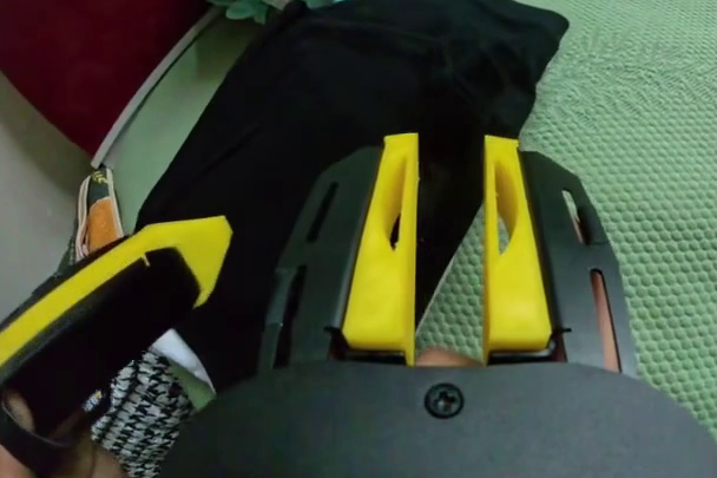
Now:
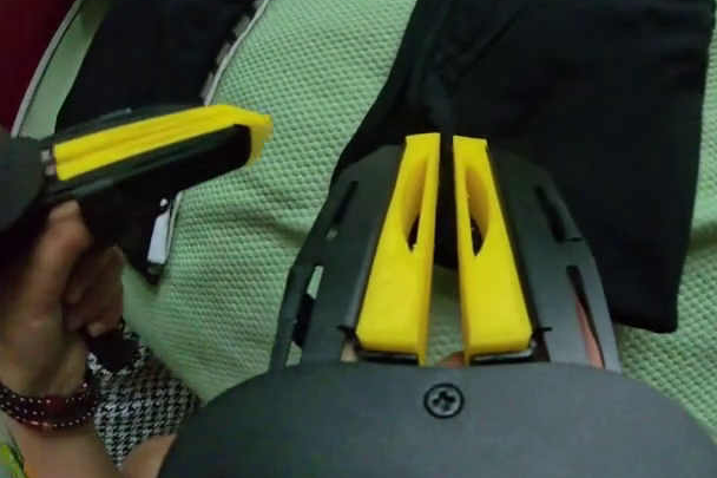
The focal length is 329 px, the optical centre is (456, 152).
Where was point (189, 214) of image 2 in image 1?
hidden
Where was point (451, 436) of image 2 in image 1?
on the gripper
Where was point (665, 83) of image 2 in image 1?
out of view
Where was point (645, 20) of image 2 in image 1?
out of view
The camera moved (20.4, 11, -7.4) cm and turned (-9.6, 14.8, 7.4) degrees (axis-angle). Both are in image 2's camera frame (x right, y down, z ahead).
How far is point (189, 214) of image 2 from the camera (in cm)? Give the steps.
In image 1: hidden, so can't triangulate
Depth by eye ≈ 25.9 cm
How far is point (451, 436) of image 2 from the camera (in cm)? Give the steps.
In image 1: it moves with the camera, so can't triangulate
Depth by eye ≈ 4.1 cm
